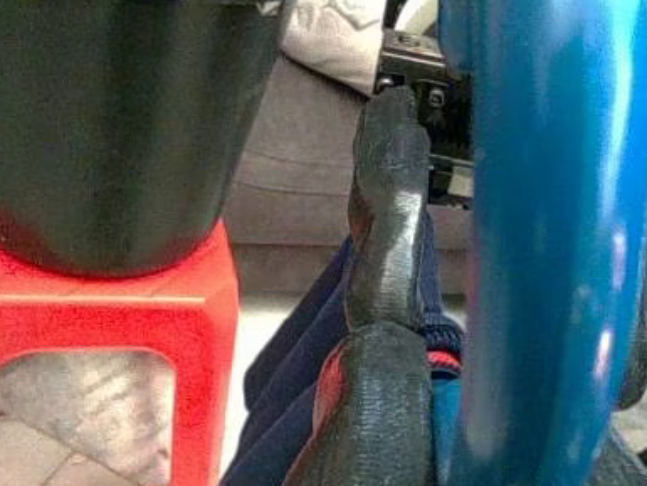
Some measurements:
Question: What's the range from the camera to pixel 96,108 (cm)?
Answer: 51.3 centimeters.

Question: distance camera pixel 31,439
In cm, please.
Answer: 89.9 centimeters.

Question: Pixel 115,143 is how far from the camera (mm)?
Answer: 538 millimeters.

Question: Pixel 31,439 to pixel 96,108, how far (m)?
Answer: 0.564 meters.

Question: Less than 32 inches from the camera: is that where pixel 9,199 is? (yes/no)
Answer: Yes.

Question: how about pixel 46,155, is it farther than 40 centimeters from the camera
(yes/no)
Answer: Yes.

